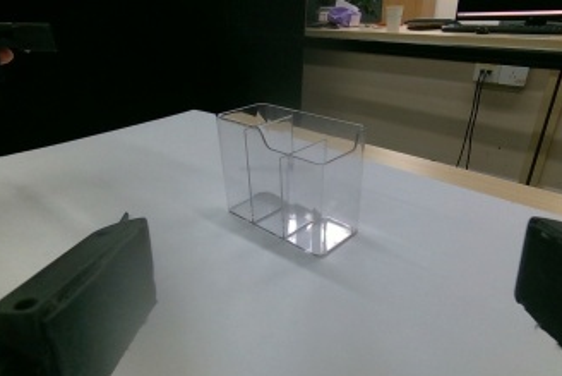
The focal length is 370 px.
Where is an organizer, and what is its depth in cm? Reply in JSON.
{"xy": [316, 206], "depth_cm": 28.9}
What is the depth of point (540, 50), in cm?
95.7
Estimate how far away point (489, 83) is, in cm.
134.2
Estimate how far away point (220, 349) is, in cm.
23.0
